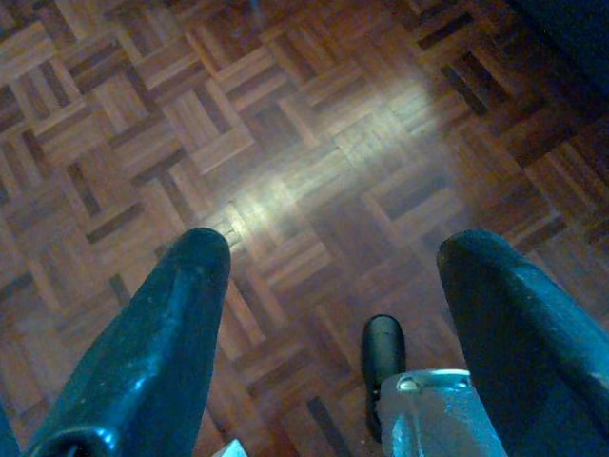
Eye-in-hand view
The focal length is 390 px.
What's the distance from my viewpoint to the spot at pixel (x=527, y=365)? Approx. 6.4 cm.
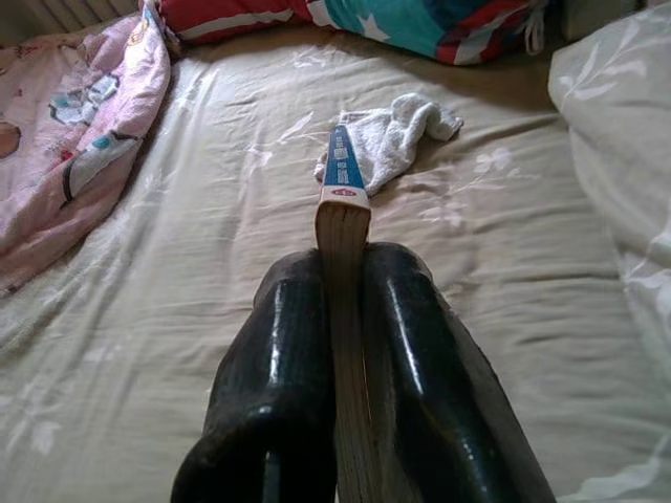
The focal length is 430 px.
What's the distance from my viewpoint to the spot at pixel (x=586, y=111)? Approx. 40.8 cm.
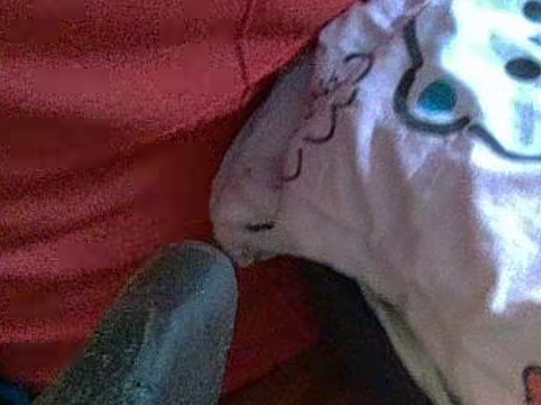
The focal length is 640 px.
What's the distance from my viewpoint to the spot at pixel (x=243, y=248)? Approx. 59.3 cm.
